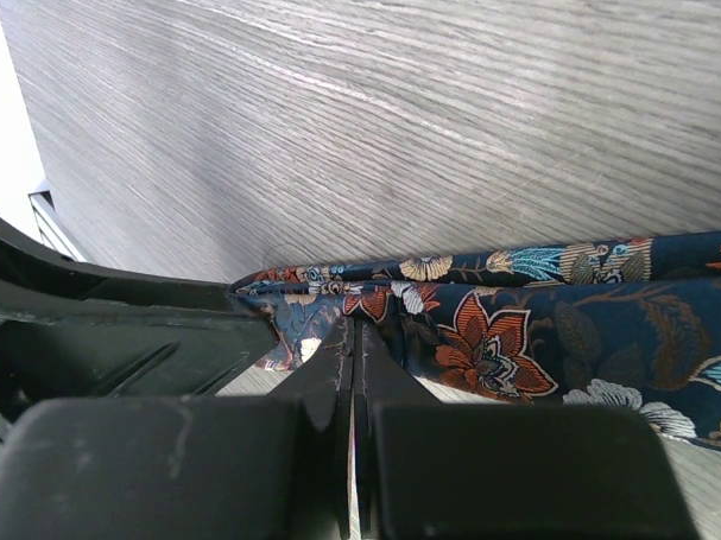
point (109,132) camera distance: 11.0in
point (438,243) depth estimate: 5.1in
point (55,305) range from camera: 5.6in
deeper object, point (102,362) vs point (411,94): point (102,362)
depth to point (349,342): 4.8in
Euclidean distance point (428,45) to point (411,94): 0.5in
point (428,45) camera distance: 4.4in
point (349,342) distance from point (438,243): 1.5in
